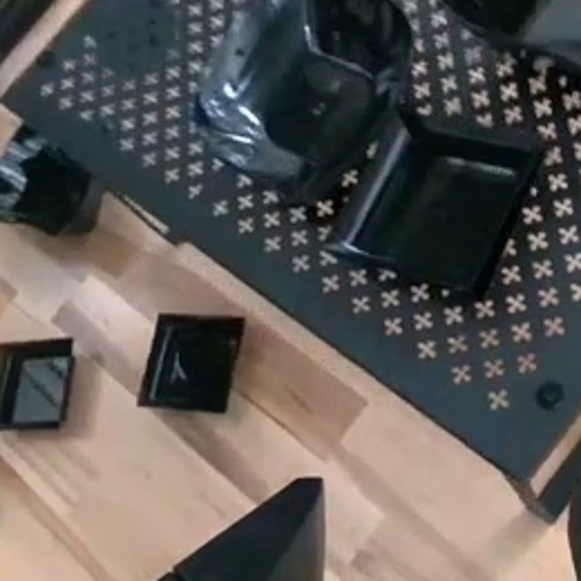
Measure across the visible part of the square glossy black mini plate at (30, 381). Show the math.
Real size ≈ 5.9 cm
Edge pixels: (27, 343), (27, 427)
Apparent size = 427 − 343 = 84 px
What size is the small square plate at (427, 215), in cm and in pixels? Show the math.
Real size ≈ 6.0 cm
Edge pixels: (403, 278), (466, 128)
Apparent size = √((466 − 403)² + (278 − 128)²) = 163 px
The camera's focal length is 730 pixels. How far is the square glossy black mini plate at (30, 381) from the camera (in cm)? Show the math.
Depth = focal length × real size / apparent size = 730 × 5.9 / 84 = 51.3 cm
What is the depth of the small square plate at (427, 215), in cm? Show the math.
Depth = focal length × real size / apparent size = 730 × 6.0 / 163 = 26.9 cm
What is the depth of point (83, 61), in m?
0.351
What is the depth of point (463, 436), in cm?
24.7
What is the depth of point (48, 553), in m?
0.449
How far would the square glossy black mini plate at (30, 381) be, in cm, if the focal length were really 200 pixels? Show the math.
Depth = focal length × real size / apparent size = 200 × 5.9 / 84 = 14.0 cm
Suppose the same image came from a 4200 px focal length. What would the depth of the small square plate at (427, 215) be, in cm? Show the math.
Depth = focal length × real size / apparent size = 4200 × 6.0 / 163 = 154.6 cm
